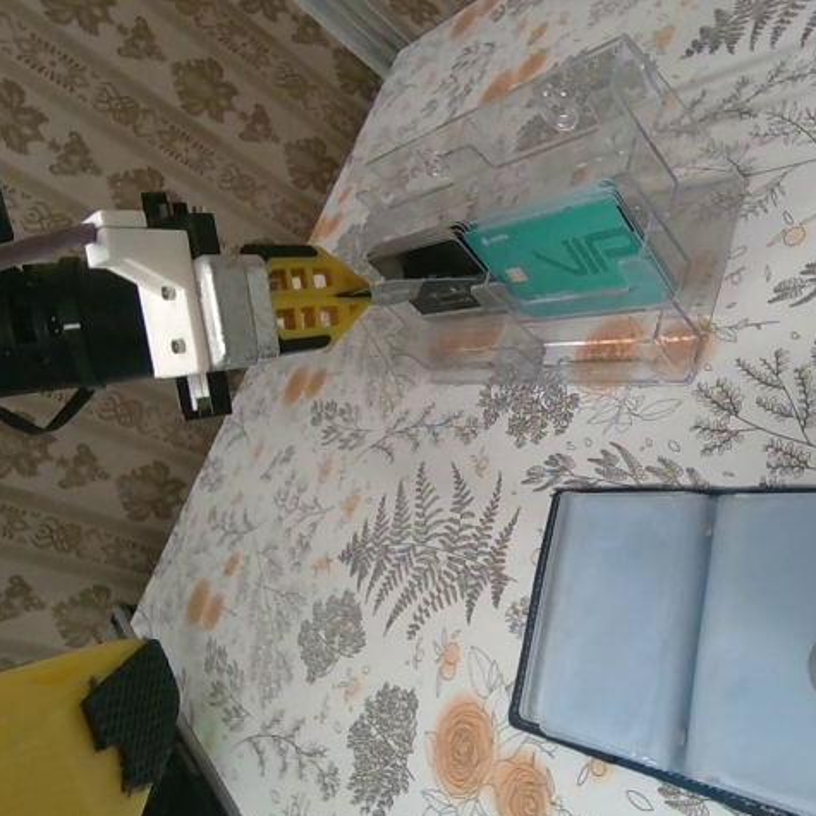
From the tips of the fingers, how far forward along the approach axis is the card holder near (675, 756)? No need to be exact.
~8 cm
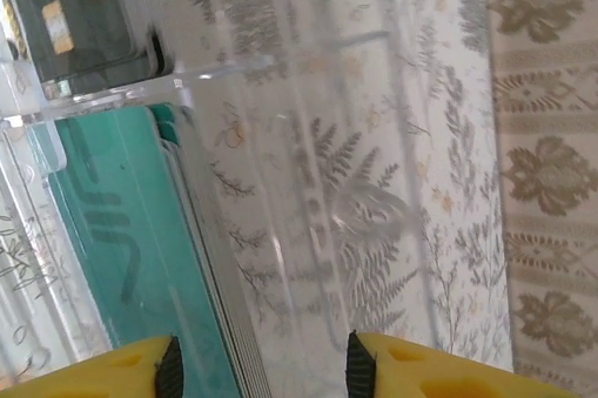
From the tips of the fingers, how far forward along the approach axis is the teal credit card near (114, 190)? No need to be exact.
~3 cm
